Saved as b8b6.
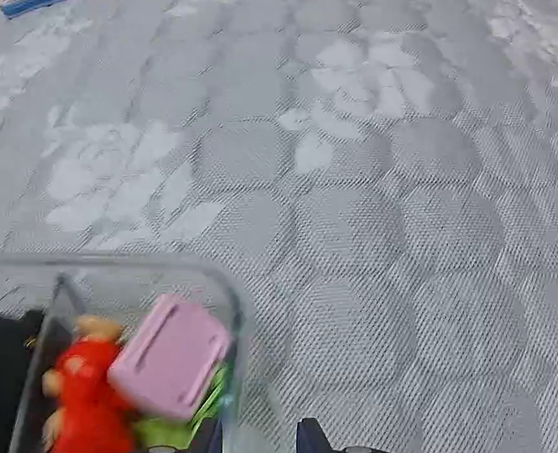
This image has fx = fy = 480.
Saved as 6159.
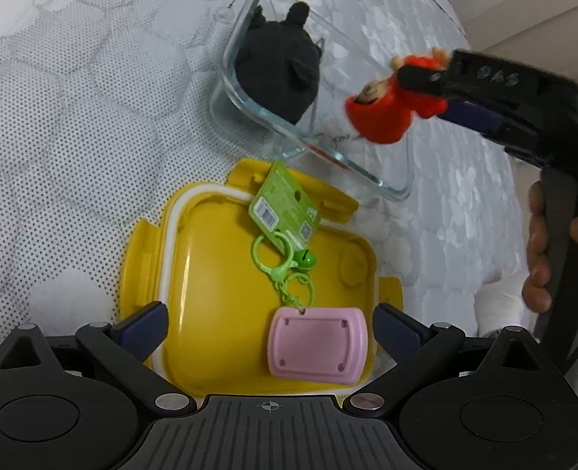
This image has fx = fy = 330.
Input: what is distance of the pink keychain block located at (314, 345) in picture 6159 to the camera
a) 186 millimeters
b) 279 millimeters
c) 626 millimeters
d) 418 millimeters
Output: a
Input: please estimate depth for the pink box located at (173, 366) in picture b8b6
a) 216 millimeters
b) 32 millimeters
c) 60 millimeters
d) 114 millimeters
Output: a
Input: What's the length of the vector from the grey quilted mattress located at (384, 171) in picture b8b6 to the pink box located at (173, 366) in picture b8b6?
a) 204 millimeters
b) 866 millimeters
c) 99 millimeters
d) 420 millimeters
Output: a
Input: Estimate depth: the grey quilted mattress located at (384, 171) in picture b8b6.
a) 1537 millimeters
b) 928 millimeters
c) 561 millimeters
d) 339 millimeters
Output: d
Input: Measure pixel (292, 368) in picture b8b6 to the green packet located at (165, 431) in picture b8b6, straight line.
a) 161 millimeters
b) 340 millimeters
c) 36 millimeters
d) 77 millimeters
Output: d
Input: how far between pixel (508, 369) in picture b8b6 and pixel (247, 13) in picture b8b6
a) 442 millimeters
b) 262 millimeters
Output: a
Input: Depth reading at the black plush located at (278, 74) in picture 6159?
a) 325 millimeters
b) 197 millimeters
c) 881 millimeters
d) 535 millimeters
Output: b
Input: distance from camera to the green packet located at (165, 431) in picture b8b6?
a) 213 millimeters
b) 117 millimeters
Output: a
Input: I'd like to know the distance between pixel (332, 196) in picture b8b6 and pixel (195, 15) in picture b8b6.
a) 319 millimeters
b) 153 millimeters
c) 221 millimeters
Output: a
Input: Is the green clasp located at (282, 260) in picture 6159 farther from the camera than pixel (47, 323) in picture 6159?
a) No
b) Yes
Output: b
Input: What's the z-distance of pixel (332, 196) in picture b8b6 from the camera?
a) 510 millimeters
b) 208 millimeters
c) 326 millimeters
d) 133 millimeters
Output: c
